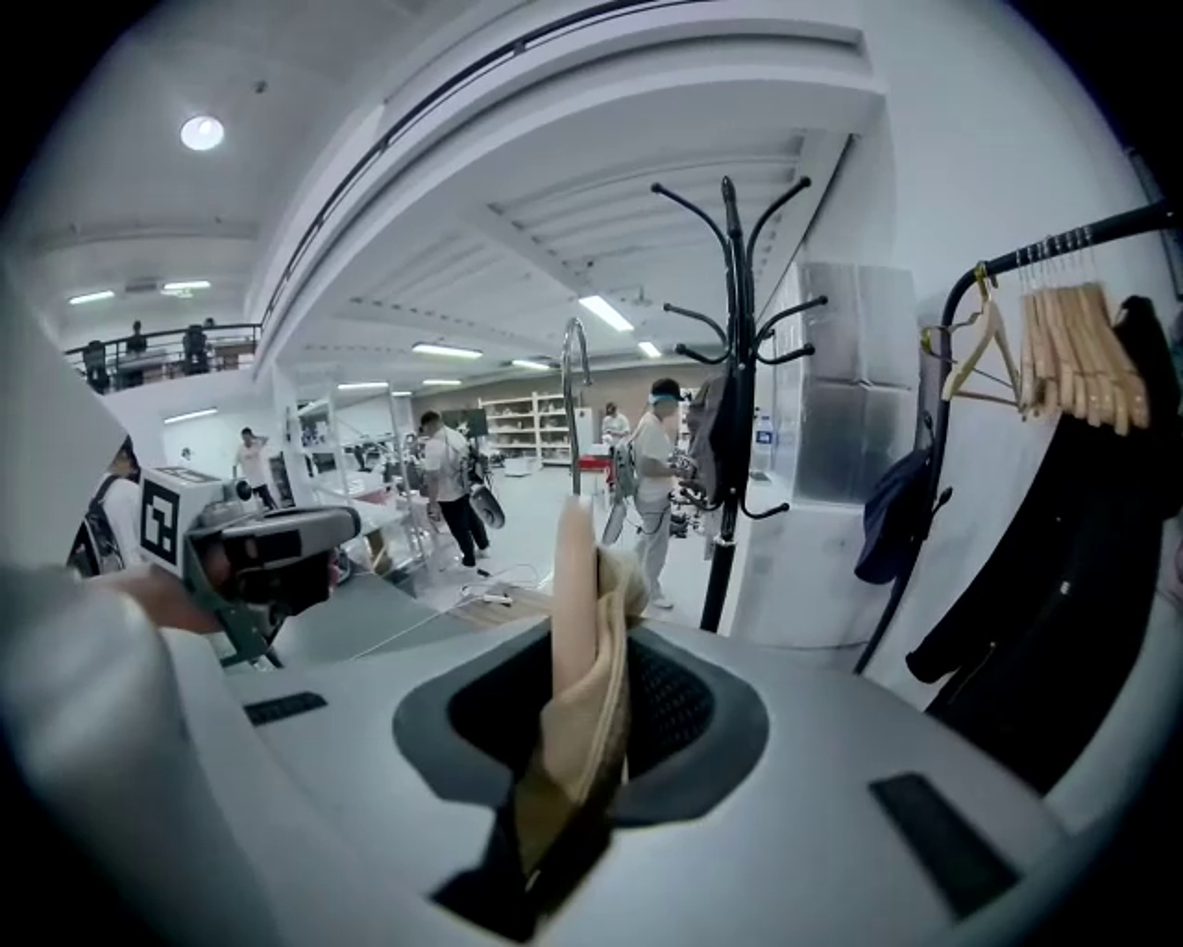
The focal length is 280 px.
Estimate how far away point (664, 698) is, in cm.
6.7
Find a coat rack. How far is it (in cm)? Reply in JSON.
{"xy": [745, 337], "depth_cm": 45.0}
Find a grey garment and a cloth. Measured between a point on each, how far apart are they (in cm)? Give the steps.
Grey garment: pixel (655, 511), depth: about 189.2 cm
Cloth: pixel (651, 442), depth: about 178.8 cm
Offset across the image: about 46.3 cm
Depth offset = 189.2 - 178.8 = 10.4 cm
Distance = sqrt(offset across the image^2 + depth offset^2) = sqrt(46.3^2 + 10.4^2) = 47.5 cm
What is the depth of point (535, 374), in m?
5.11
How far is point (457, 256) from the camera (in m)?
1.85
